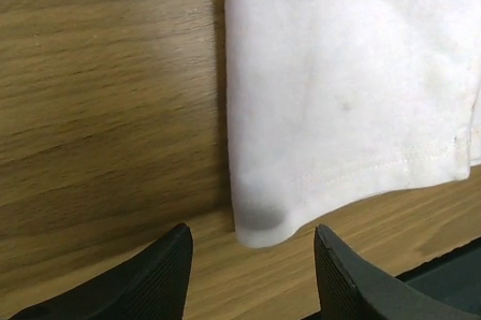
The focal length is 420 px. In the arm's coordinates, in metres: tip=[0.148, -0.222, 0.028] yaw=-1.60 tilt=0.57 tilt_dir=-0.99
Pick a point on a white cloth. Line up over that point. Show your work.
White cloth: at (407, 52)
Spot straight below the gripper: (238, 218)
Error right in the picture ≈ 0.073 m
Error up in the picture ≈ 0.052 m
Picture right, in the arm's axes = (cos(yaw), sin(yaw)) = (cos(-1.60), sin(-1.60)) = (-0.029, -1.000)
Picture up, in the arm's axes = (-sin(yaw), cos(yaw)) = (1.000, -0.029)
Move = error right · picture right + error up · picture up = 0.073 · (-0.029, -1.000) + 0.052 · (1.000, -0.029) = (0.050, -0.075) m
New position = tip + move = (0.148, -0.222) + (0.050, -0.075) = (0.198, -0.297) m
Length of the move = √(0.050² + (-0.075)²) = 0.090 m
Lined up already (within 0.02 m)? 0.090 ≥ 0.02, so no
